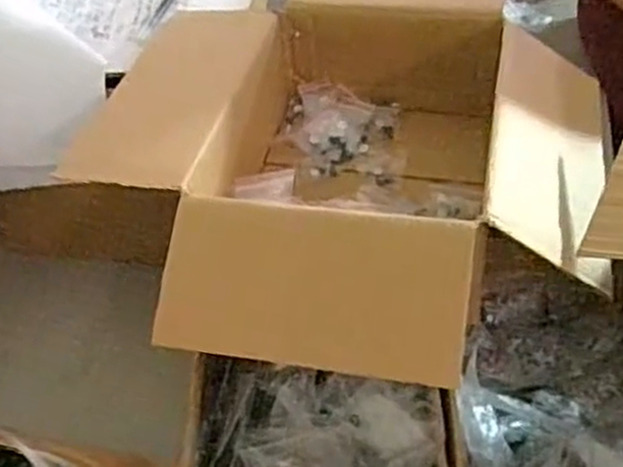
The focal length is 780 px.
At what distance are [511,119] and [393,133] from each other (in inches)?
7.77

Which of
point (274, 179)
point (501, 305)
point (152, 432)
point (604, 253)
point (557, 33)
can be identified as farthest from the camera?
point (557, 33)

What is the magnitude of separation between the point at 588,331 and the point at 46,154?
0.570m

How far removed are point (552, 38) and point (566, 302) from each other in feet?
2.160

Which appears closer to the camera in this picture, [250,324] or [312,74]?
[250,324]

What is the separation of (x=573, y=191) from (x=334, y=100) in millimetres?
301

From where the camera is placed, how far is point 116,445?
33.72 inches

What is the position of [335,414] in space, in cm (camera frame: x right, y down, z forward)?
(1.9, 14.7, 64.6)

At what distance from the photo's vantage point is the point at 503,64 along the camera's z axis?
0.752 meters

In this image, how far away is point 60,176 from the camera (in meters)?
0.673

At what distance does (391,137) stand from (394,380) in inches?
12.45

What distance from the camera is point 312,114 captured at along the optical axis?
87.4 centimetres

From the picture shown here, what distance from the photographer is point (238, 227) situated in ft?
2.071

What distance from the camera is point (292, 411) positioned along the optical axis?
65.2 cm

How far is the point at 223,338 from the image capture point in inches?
24.82

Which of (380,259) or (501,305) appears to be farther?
(501,305)

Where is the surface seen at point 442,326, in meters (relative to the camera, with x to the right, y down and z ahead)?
(0.105, 0.074, 0.637)

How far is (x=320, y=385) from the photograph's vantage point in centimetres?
66.6

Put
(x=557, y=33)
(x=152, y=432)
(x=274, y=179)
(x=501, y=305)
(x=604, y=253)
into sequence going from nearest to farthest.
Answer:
(x=604, y=253), (x=274, y=179), (x=501, y=305), (x=152, y=432), (x=557, y=33)

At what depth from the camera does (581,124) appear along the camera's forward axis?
0.754m

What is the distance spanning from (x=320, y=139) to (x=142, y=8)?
0.266m

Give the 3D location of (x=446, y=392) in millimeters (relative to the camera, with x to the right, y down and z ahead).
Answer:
(107, 126, 633)

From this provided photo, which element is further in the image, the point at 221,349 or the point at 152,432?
the point at 152,432
